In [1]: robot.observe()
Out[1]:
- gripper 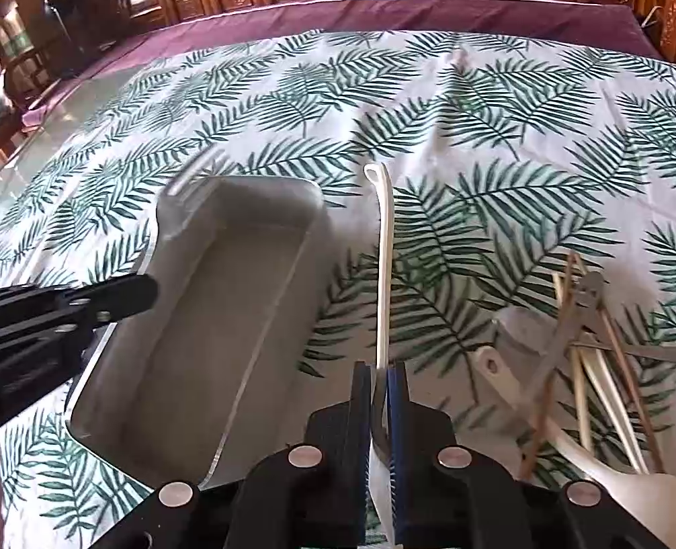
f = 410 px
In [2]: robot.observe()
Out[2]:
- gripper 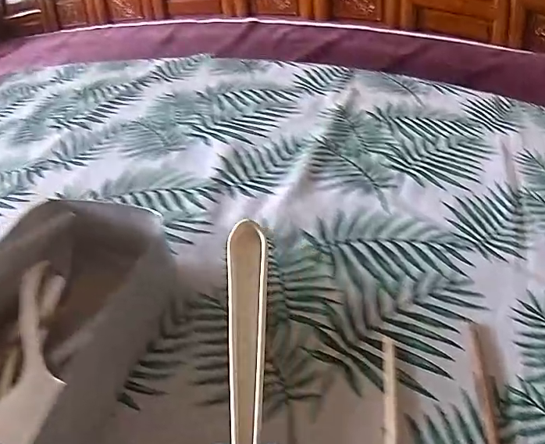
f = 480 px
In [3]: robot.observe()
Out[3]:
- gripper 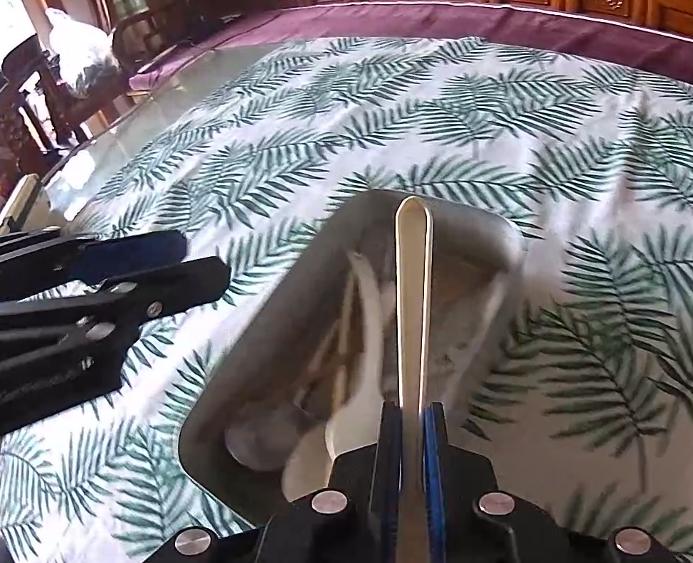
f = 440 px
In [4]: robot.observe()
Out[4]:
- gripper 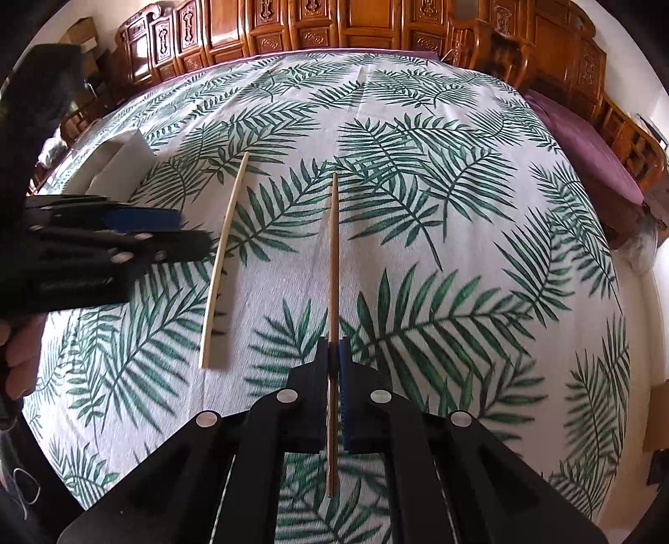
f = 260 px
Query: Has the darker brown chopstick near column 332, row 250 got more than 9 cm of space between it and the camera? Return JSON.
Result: {"answer": true}
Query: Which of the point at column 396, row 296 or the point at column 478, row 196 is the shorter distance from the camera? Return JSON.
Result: {"answer": "point at column 396, row 296"}
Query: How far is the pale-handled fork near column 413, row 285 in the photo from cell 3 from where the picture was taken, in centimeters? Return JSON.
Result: {"answer_cm": 13.7}
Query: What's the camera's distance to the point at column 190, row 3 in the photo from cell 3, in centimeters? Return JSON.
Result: {"answer_cm": 140.5}
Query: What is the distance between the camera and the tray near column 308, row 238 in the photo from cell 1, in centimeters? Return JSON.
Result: {"answer_cm": 23.9}
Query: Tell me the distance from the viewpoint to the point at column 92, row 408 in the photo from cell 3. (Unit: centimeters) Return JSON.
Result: {"answer_cm": 31.0}
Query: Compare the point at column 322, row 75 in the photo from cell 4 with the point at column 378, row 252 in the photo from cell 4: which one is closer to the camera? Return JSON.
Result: {"answer": "point at column 378, row 252 in the photo from cell 4"}
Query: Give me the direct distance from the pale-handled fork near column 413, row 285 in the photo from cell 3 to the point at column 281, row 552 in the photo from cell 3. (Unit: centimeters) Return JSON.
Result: {"answer_cm": 9.1}
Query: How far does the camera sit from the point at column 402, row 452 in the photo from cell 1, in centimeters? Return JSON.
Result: {"answer_cm": 8.2}
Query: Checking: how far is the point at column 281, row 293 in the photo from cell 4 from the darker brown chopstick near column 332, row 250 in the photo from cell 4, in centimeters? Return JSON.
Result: {"answer_cm": 4.0}
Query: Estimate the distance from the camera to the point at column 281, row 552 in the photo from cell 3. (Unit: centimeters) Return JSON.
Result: {"answer_cm": 6.5}
